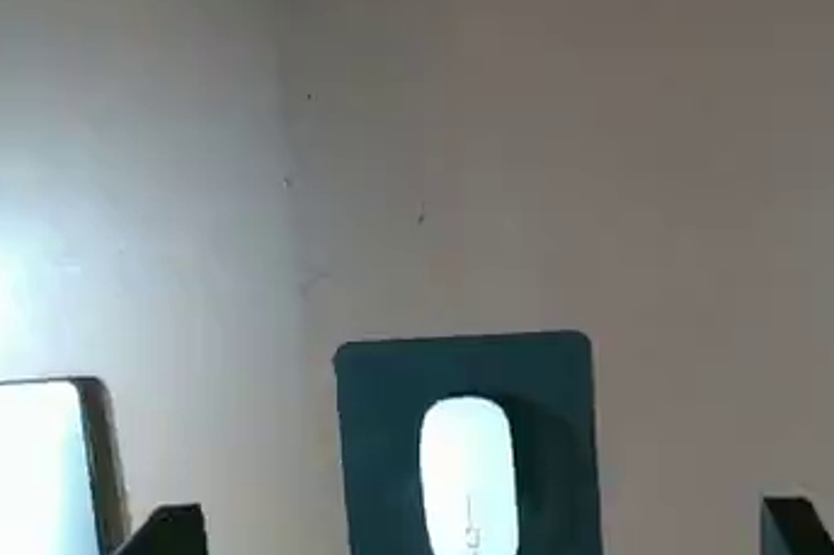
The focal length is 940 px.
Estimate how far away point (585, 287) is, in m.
0.59
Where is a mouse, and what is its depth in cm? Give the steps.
Pixel: (471, 485)
Edges: (420, 486), (515, 480)
Apparent span = sqrt((515 - 420)**2 + (486 - 480)**2) = 95 px
Physical span ~ 5.9 cm
Depth = focal length * physical span / apparent span = 940 * 5.9 / 95 = 58.4 cm
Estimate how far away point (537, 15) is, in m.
0.58
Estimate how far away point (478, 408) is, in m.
0.58
